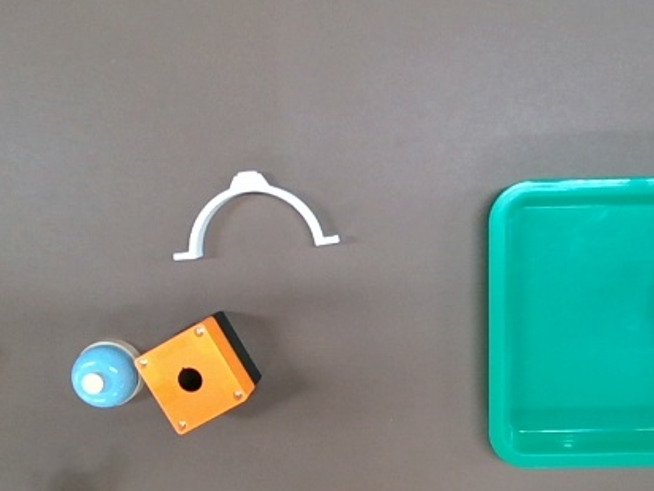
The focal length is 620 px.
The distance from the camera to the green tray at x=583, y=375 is 55.8 cm.
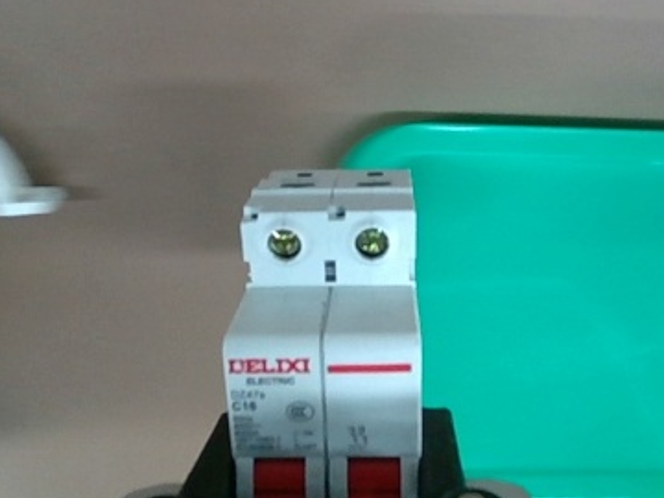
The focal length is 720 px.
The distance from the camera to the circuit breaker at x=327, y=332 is 13.7 cm.
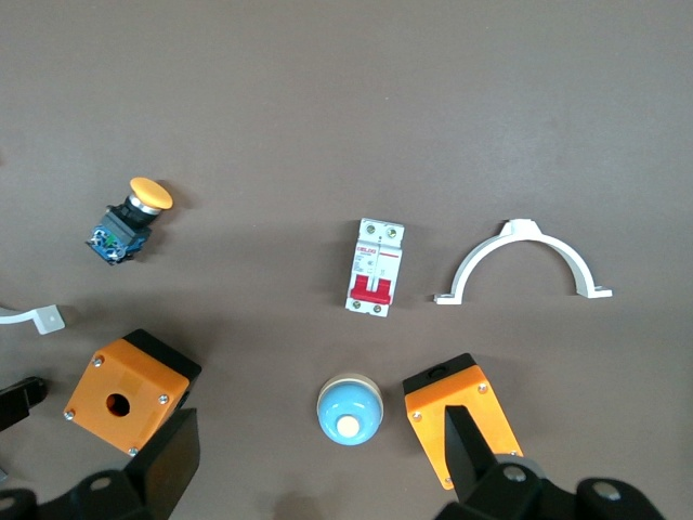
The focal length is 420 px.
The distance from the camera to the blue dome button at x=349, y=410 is 37.1 cm.
